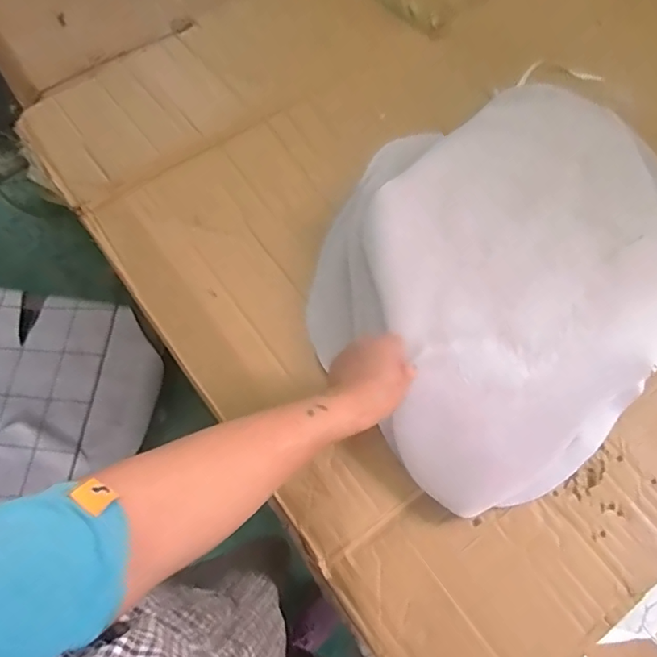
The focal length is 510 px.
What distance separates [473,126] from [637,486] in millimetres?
491

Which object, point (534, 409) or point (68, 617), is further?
point (534, 409)

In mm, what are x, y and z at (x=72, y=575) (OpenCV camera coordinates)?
(-128, 126, 263)

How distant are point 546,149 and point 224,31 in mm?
560

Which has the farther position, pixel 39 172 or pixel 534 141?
pixel 39 172

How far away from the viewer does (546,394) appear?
0.535 metres

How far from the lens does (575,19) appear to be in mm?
846

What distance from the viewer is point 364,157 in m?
0.756

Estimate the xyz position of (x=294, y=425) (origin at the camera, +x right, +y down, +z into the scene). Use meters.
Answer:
(-0.025, 0.078, 0.407)

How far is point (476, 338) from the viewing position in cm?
55.7

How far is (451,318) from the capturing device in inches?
22.31

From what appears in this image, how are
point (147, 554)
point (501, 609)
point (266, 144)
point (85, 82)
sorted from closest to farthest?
point (147, 554) → point (501, 609) → point (266, 144) → point (85, 82)

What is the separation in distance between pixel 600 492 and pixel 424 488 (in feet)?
0.692

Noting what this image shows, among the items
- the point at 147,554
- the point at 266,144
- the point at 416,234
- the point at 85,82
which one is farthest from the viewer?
the point at 85,82

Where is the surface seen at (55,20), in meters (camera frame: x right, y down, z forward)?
(-0.424, -0.480, 0.893)

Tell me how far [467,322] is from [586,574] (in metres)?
0.303

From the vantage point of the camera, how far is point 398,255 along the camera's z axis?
1.955 ft

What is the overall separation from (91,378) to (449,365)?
0.834 meters

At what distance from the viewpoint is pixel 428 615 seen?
0.516 m

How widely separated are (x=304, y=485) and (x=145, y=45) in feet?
2.444

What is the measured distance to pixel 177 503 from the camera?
1.079 feet

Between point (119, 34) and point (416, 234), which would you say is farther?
point (119, 34)

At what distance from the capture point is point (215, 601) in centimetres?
48.9
